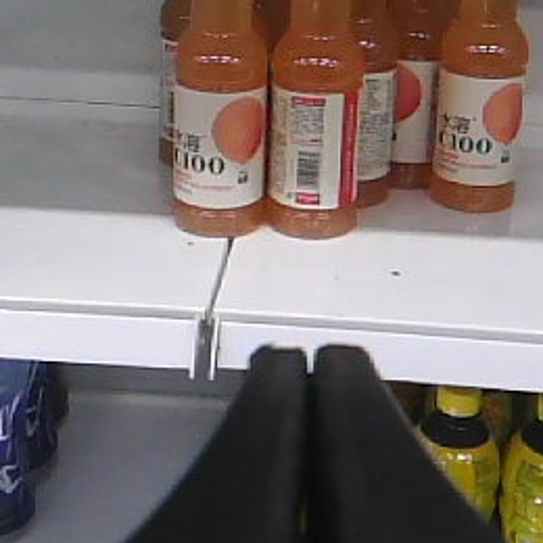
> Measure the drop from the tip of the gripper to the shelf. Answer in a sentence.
To bring its tips level with the shelf, the hand must descend 24cm.
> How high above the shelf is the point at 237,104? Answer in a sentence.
The point at 237,104 is 10cm above the shelf.
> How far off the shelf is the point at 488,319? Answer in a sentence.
Relative to the shelf, the height of the point at 488,319 is 0cm.
